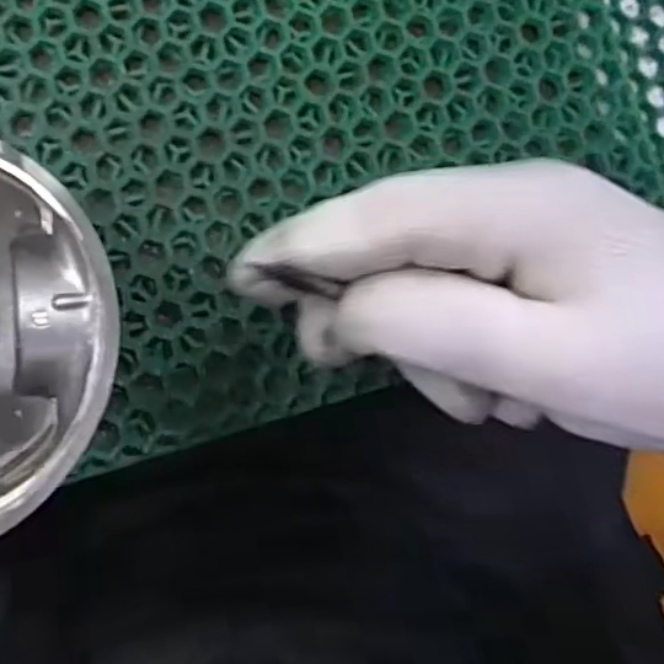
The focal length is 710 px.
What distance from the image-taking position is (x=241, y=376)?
0.242m

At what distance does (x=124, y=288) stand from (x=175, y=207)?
0.032 meters

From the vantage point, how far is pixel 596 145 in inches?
10.85

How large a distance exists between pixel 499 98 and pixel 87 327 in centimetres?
17.7

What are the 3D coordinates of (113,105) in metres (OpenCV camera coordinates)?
(-0.073, -0.076, 0.218)

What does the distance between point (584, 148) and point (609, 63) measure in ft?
0.111

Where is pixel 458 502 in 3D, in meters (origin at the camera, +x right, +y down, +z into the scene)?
(0.057, 0.081, 0.415)

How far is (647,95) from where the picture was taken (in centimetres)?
28.4

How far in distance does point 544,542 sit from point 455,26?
27.3 cm

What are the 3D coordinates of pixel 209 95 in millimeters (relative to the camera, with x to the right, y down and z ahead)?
(-42, -81, 228)

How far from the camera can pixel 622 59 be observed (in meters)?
0.278

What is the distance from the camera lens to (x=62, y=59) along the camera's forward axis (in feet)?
0.686

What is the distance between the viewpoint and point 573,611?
16.04 inches

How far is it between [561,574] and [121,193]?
305mm

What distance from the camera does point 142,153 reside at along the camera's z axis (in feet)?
0.737

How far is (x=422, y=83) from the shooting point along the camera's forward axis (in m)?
0.253

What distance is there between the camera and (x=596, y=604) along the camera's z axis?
0.415 meters

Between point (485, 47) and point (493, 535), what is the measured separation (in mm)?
254
